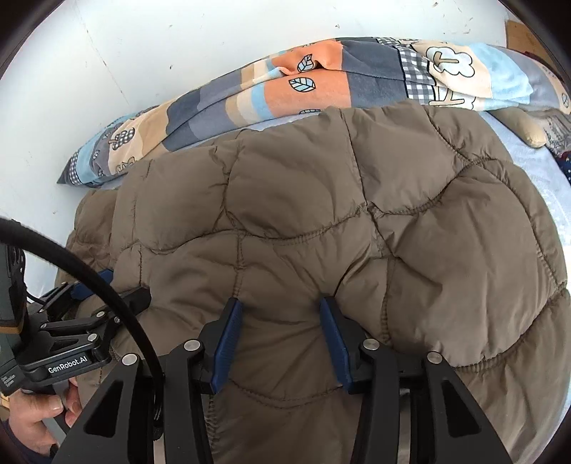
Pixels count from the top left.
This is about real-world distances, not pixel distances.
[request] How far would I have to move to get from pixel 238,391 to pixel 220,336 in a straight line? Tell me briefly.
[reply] The estimated distance from pixel 220,336 to pixel 238,391 is 1.8 inches.
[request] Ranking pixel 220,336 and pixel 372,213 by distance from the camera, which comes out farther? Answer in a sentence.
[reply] Between pixel 220,336 and pixel 372,213, the object deeper in the scene is pixel 372,213.
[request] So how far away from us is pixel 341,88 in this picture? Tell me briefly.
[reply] The picture puts pixel 341,88 at a depth of 13.1 inches.
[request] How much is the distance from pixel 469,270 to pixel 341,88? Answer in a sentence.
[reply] The real-world distance between pixel 469,270 and pixel 341,88 is approximately 16.1 inches.
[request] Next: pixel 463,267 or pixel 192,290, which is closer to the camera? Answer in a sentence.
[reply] Pixel 463,267 and pixel 192,290 differ in depth, and the closer of them is pixel 463,267.
